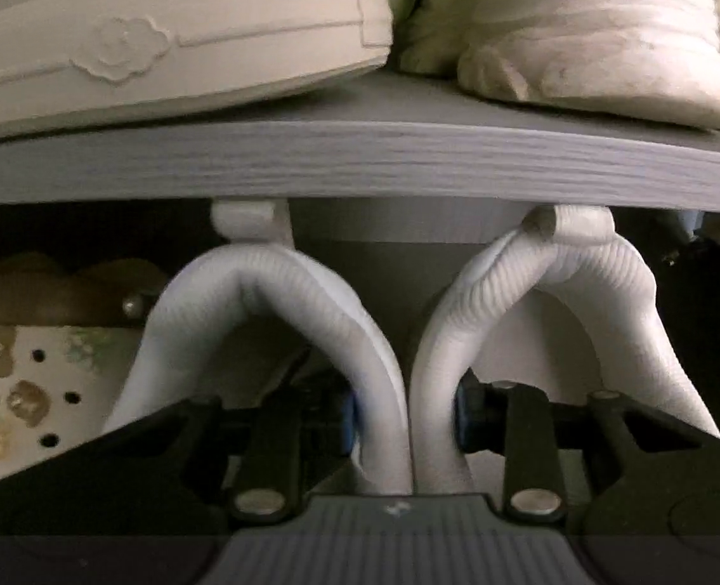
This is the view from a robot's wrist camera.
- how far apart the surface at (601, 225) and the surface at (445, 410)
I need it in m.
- roughly 0.058 metres
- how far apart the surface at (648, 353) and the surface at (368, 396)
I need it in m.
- roughly 0.080 metres
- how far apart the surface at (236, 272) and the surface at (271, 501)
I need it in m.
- roughly 0.056 metres
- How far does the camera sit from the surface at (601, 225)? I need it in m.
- It's roughly 0.101 metres from the lens.
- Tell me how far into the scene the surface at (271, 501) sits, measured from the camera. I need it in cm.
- Around 6.2 centimetres.
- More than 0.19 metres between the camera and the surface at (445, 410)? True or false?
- False.
